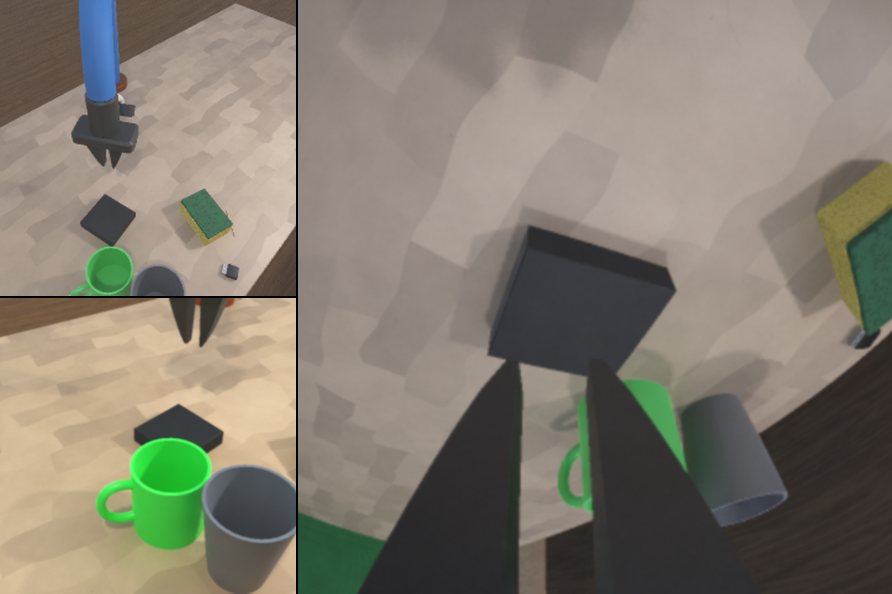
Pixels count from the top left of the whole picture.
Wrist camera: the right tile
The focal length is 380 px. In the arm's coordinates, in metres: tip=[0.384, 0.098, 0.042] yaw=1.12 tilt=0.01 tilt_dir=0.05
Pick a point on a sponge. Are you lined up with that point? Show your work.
Sponge: pixel (879, 245)
Spot straight below the gripper: (550, 193)
Error right in the image: about 0.174 m
Error up in the image: about 0.000 m
Image right, in the arm's axes = (cos(yaw), sin(yaw)) = (cos(1.12), sin(1.12)) = (0.436, 0.900)
Image up, in the arm's axes = (-sin(yaw), cos(yaw)) = (-0.900, 0.436)
Move = error right * image right + error up * image up = 0.174 * (0.436, 0.900) + 0.000 * (-0.900, 0.436) = (0.076, 0.157) m
Goal = tip + move = (0.384, 0.098) + (0.076, 0.157) = (0.460, 0.255) m
Distance to move = sqrt(0.076^2 + 0.157^2) = 0.174 m
Lined up (within 0.02 m)? 0.174 >= 0.02, so no
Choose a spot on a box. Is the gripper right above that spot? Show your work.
Box: pixel (575, 304)
Spot straight below the gripper: (550, 193)
Error right in the image: about 0.012 m
Error up in the image: about -0.052 m
Image right, in the arm's axes = (cos(yaw), sin(yaw)) = (cos(1.12), sin(1.12)) = (0.436, 0.900)
Image up, in the arm's axes = (-sin(yaw), cos(yaw)) = (-0.900, 0.436)
Move = error right * image right + error up * image up = 0.012 * (0.436, 0.900) + (-0.052) * (-0.900, 0.436) = (0.052, -0.012) m
Goal = tip + move = (0.384, 0.098) + (0.052, -0.012) = (0.436, 0.086) m
Distance to move = sqrt(0.052^2 + (-0.012)^2) = 0.053 m
Lined up (within 0.02 m)? 0.053 >= 0.02, so no
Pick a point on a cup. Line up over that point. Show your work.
Cup: pixel (729, 459)
Spot straight below the gripper: (550, 193)
Error right in the image: about 0.128 m
Error up in the image: about -0.172 m
Image right, in the arm's axes = (cos(yaw), sin(yaw)) = (cos(1.12), sin(1.12)) = (0.436, 0.900)
Image up, in the arm's axes = (-sin(yaw), cos(yaw)) = (-0.900, 0.436)
Move = error right * image right + error up * image up = 0.128 * (0.436, 0.900) + (-0.172) * (-0.900, 0.436) = (0.211, 0.040) m
Goal = tip + move = (0.384, 0.098) + (0.211, 0.040) = (0.595, 0.138) m
Distance to move = sqrt(0.211^2 + 0.040^2) = 0.215 m
Lined up before the move (within 0.02 m)? 0.215 >= 0.02, so no
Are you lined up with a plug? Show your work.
Plug: pixel (862, 340)
Spot straight below the gripper: (550, 193)
Error right in the image: about 0.260 m
Error up in the image: about -0.113 m
Image right, in the arm's axes = (cos(yaw), sin(yaw)) = (cos(1.12), sin(1.12)) = (0.436, 0.900)
Image up, in the arm's axes = (-sin(yaw), cos(yaw)) = (-0.900, 0.436)
Move = error right * image right + error up * image up = 0.260 * (0.436, 0.900) + (-0.113) * (-0.900, 0.436) = (0.215, 0.185) m
Goal = tip + move = (0.384, 0.098) + (0.215, 0.185) = (0.599, 0.283) m
Distance to move = sqrt(0.215^2 + 0.185^2) = 0.284 m
Lined up (within 0.02 m)? 0.284 >= 0.02, so no
